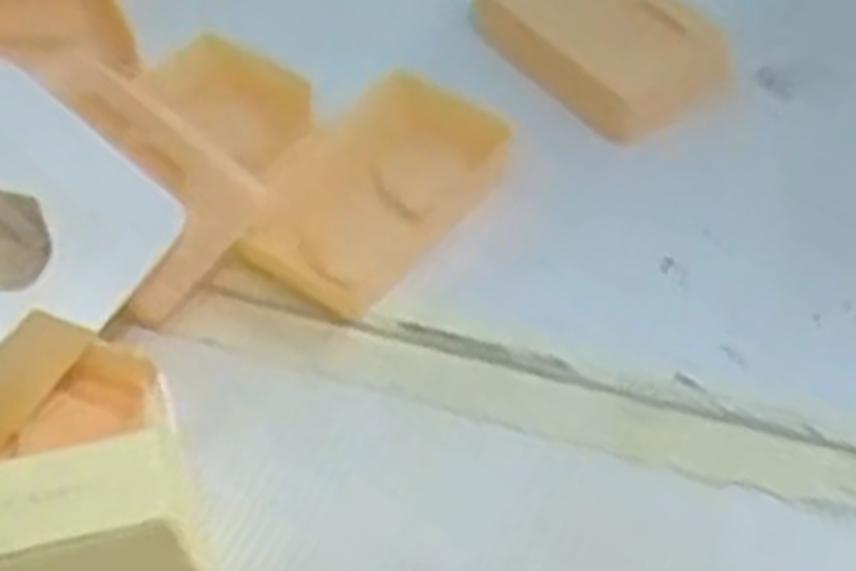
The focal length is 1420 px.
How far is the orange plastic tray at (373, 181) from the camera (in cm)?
53.5
